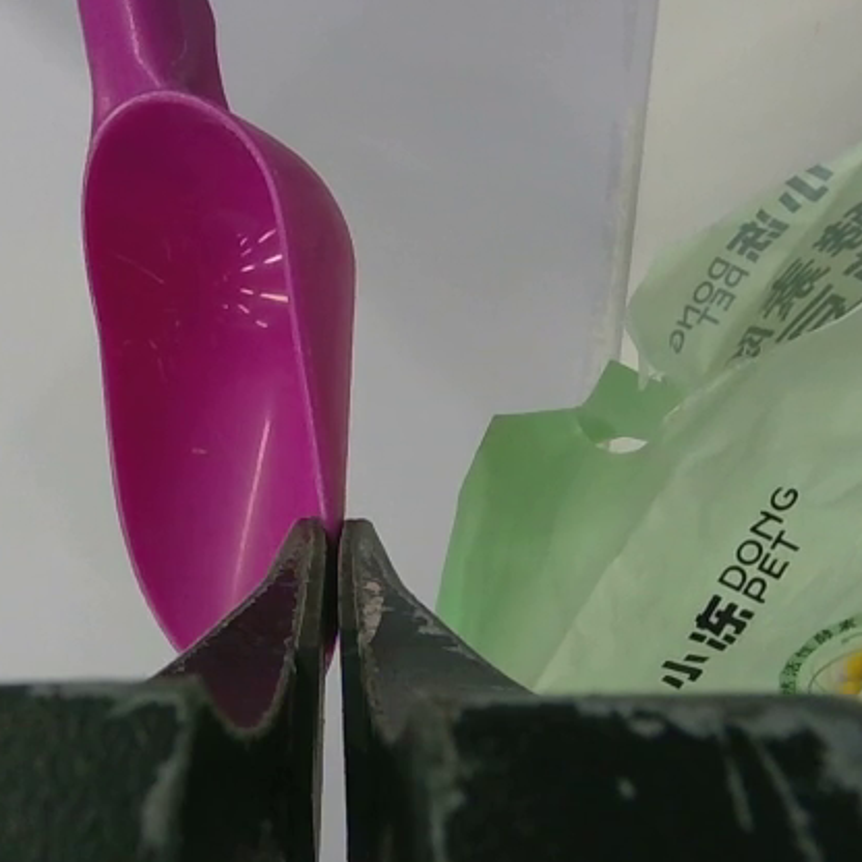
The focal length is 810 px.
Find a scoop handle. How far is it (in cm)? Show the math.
Position in the image: (148, 19)
Endpoints: (83, 30), (210, 11)
Size in the image = sqrt((210 - 83)^2 + (30 - 11)^2) = 128 px
Actual size: about 2.8 cm
Depth = focal length * actual size / size in the image = 810 * 2.8 / 128 = 17.7 cm
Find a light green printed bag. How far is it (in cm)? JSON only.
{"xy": [792, 537], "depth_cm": 21.7}
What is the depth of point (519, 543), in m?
0.22
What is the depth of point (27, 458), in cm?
60.9
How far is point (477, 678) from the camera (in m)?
0.08
